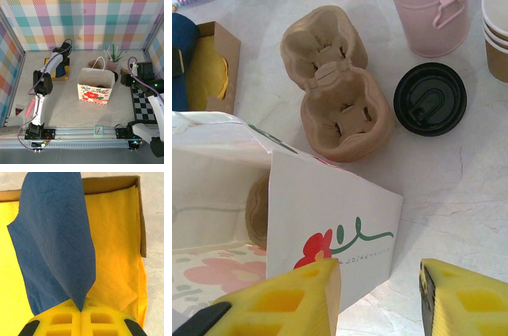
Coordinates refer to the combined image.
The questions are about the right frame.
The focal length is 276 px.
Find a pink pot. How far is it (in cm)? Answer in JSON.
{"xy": [431, 27], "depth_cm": 34.0}
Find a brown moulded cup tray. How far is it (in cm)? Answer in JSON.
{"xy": [333, 84], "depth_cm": 35.0}
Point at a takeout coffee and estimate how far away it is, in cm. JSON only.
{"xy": [430, 98], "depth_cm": 36.0}
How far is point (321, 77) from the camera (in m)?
0.35
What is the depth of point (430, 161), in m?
0.37
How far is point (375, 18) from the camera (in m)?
0.45
